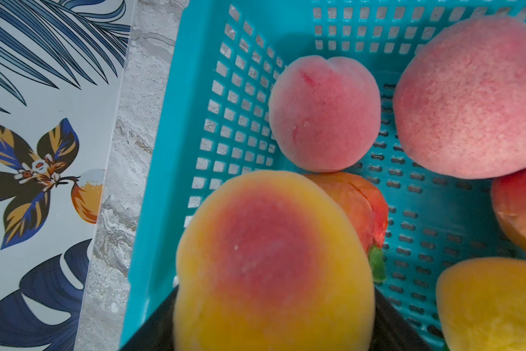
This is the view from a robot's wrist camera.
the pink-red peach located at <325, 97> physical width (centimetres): 6.6
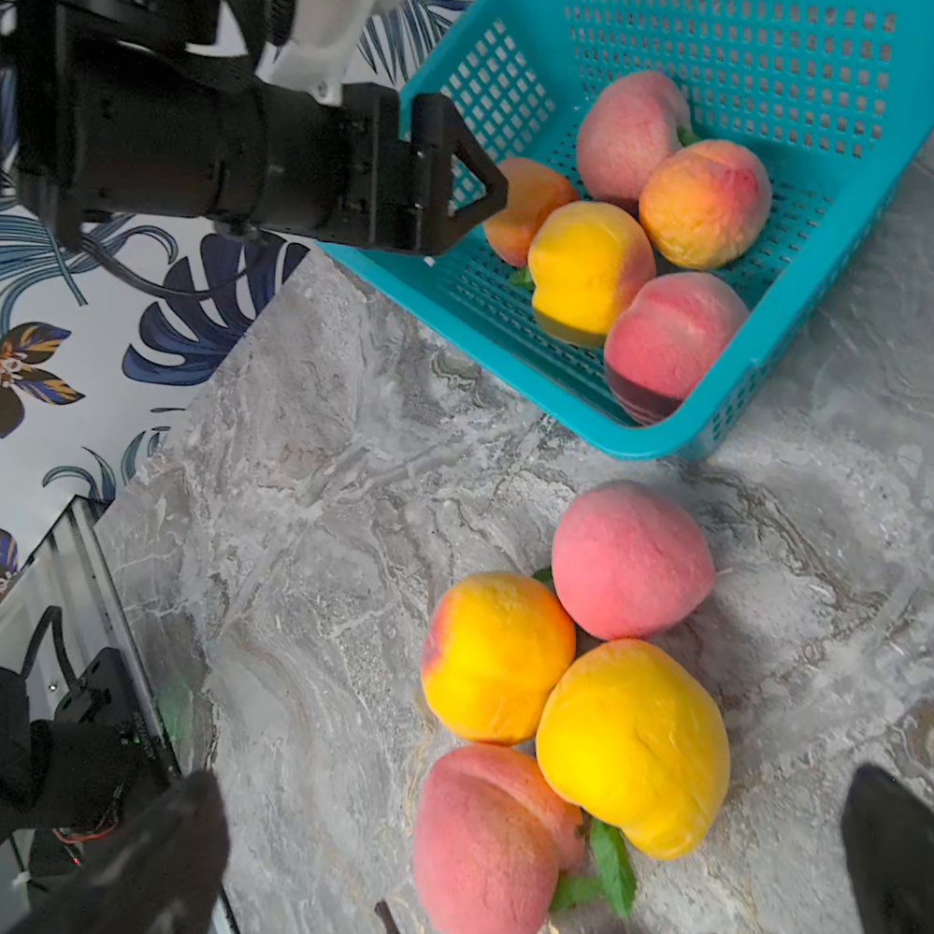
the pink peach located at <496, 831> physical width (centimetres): 6.7
